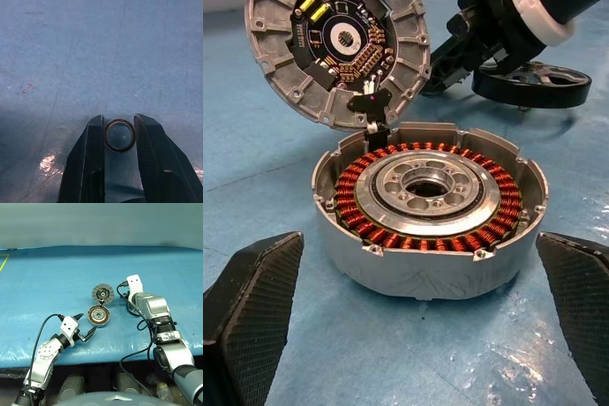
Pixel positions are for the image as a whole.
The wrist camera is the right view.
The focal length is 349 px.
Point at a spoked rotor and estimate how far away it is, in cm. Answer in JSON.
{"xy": [531, 85], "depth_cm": 23.6}
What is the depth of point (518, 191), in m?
0.145
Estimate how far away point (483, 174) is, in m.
0.151
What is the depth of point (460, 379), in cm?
11.0
